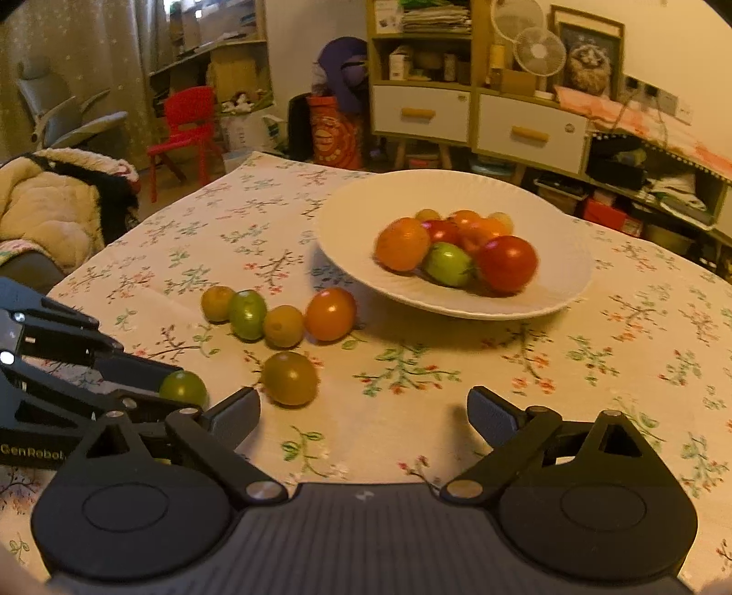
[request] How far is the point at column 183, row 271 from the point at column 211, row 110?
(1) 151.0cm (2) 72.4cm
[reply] (1)
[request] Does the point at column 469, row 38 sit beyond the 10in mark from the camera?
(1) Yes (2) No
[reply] (1)
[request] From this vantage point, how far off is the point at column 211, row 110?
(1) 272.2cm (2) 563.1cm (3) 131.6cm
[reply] (3)
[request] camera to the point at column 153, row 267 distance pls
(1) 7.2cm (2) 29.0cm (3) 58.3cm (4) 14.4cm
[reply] (2)
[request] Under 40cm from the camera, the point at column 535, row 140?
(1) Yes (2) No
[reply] (2)
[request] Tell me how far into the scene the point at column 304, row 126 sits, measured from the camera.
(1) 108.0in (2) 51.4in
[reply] (2)
